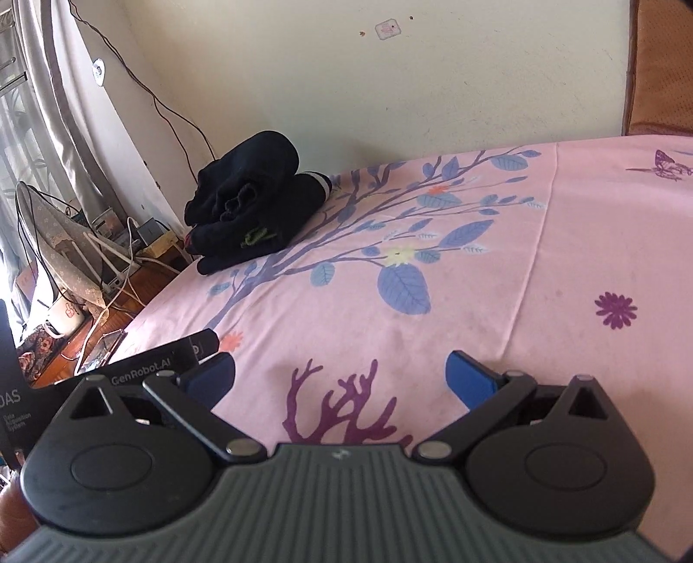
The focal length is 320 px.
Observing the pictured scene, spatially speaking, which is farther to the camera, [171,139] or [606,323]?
[171,139]

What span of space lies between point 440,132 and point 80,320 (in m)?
0.75

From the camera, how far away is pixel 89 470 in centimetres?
4.4

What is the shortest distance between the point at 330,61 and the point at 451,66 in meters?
0.15

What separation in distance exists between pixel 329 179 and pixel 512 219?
0.30 m

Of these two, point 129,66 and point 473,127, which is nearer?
point 473,127

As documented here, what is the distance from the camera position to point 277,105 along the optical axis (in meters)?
0.42

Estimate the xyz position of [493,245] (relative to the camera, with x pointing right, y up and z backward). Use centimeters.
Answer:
(11.6, 3.6, -21.3)

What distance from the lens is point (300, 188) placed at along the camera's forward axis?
0.41 metres

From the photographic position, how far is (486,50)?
228mm

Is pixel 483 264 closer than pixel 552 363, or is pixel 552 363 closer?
pixel 552 363

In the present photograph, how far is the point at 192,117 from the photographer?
1.750 ft

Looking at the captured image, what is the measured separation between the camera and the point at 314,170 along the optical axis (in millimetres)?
484

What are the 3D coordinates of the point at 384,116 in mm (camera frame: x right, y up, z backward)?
(63, 222, -356)

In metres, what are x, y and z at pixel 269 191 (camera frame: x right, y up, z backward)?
(-0.076, 0.123, -0.364)

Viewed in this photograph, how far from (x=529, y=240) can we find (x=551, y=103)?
7.05 inches

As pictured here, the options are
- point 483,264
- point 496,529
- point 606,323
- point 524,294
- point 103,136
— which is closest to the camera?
point 496,529

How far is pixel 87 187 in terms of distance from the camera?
0.75 meters

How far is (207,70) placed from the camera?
430 millimetres

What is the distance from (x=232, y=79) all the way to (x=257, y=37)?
0.322ft

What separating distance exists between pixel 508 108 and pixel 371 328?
0.28m

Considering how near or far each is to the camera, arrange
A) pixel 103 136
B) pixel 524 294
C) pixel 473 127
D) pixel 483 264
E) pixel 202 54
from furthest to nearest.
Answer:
pixel 103 136
pixel 202 54
pixel 473 127
pixel 483 264
pixel 524 294

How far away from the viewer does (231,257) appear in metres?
0.38
